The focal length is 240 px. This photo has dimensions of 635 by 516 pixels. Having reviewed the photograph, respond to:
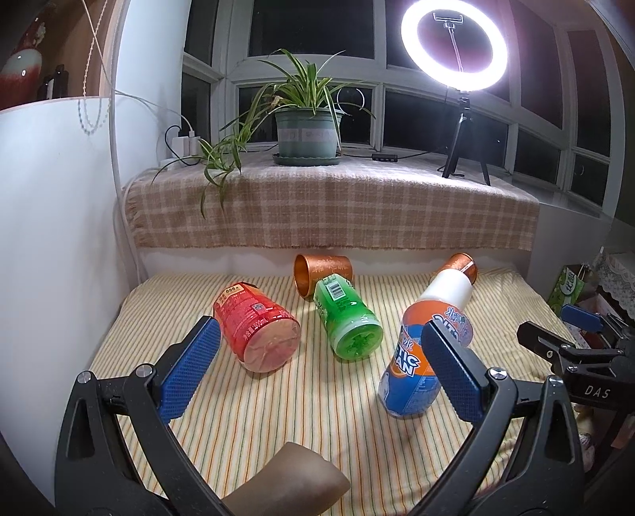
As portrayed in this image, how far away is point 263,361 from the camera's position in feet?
0.857

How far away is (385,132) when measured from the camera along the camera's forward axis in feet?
3.493

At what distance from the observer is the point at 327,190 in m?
0.399

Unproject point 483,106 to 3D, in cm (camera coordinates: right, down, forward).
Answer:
(93.6, -81.8, 96.4)

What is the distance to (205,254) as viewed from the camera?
0.449m

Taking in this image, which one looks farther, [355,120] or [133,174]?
[355,120]

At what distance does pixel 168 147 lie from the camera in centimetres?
51.7

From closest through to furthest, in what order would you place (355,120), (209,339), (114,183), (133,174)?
(209,339)
(114,183)
(133,174)
(355,120)

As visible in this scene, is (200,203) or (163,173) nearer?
(200,203)

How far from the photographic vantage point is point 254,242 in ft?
1.436

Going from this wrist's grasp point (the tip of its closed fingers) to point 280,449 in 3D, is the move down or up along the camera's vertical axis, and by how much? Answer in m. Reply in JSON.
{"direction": "down", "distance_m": 0.154}

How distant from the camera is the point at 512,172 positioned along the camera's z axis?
44.59 inches

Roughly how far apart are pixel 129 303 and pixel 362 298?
17.66 inches

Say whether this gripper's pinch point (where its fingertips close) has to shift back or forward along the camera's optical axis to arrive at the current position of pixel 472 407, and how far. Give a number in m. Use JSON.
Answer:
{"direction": "back", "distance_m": 0.074}

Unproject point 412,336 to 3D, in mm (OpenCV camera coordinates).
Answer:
(77, 69, 181)

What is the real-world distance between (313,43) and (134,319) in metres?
1.264

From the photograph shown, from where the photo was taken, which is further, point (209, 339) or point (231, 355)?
point (231, 355)

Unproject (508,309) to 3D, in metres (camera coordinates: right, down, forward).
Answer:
(0.367, 0.112, 0.357)

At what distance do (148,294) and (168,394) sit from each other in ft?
1.470

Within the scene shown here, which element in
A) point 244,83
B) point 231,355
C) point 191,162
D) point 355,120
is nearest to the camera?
point 231,355

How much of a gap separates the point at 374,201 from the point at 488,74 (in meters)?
0.440

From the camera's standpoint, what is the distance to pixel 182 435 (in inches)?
7.03

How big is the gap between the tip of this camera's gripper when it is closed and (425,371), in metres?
0.119

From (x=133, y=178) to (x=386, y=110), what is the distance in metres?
1.087

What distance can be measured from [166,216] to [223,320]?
0.857 ft

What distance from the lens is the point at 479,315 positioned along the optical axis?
36.4 cm

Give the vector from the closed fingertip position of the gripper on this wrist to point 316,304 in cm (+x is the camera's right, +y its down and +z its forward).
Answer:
(-0.2, 4.5, 23.4)
